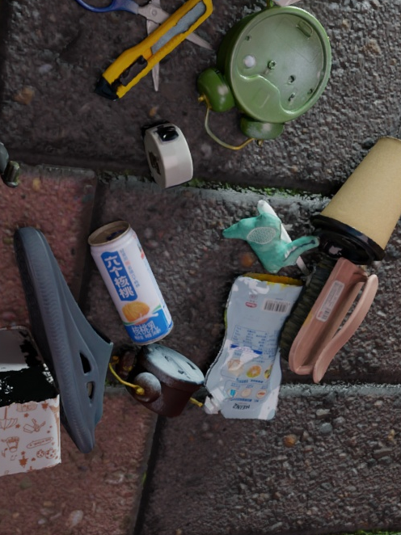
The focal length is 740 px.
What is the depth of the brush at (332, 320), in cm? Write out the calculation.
Edge pixels: (361, 267), (289, 370)
True span across the view ≈ 14.9 cm
Span in pixels = sqrt((361 - 289)^2 + (370 - 267)^2) = 126 px
Distance from the camera = focal length * true span / span in pixels = 740 * 14.9 / 126 = 87.5 cm
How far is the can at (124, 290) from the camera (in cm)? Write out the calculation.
Edge pixels: (103, 225), (157, 341)
True span across the view ≈ 14.2 cm
Span in pixels = sqrt((157 - 103)^2 + (341 - 225)^2) = 128 px
Distance from the camera = focal length * true span / span in pixels = 740 * 14.2 / 128 = 82.1 cm
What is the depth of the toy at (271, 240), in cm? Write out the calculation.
Edge pixels: (239, 220), (294, 264)
True span across the view ≈ 8.3 cm
Span in pixels = sqrt((294 - 239)^2 + (264 - 220)^2) = 70 px
Distance from the camera = focal length * true span / span in pixels = 740 * 8.3 / 70 = 87.7 cm
